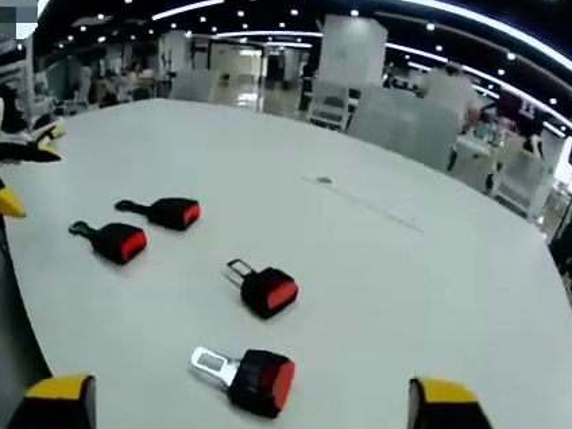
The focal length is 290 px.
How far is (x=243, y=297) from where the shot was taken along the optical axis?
29.5 centimetres

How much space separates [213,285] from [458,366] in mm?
306

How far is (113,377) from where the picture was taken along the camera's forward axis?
185 mm

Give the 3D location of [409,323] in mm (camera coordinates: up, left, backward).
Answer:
(-122, -152, -300)

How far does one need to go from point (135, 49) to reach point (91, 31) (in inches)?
53.60

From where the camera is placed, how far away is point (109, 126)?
99.9cm

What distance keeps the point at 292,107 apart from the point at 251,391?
15.558ft

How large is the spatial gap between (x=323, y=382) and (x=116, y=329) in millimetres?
208

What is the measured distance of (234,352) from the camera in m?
0.24

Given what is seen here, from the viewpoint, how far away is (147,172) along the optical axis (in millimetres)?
574

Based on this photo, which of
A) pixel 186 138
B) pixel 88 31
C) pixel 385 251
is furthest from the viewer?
pixel 88 31

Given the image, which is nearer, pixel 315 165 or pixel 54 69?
pixel 315 165

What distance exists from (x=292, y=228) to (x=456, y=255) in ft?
1.02

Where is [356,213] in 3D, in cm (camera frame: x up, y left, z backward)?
(0.4, -13.1, -51.7)

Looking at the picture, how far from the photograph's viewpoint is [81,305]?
0.796 ft

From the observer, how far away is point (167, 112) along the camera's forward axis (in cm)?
124.8

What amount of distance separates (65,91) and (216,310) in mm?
6037

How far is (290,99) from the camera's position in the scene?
4718 mm

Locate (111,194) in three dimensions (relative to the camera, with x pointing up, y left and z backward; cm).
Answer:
(4.7, 32.7, -46.8)

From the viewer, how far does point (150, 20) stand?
16.038ft

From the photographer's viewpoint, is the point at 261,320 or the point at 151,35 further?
the point at 151,35

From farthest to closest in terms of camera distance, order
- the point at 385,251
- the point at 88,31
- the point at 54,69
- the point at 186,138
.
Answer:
the point at 88,31
the point at 54,69
the point at 186,138
the point at 385,251

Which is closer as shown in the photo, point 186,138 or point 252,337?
point 252,337
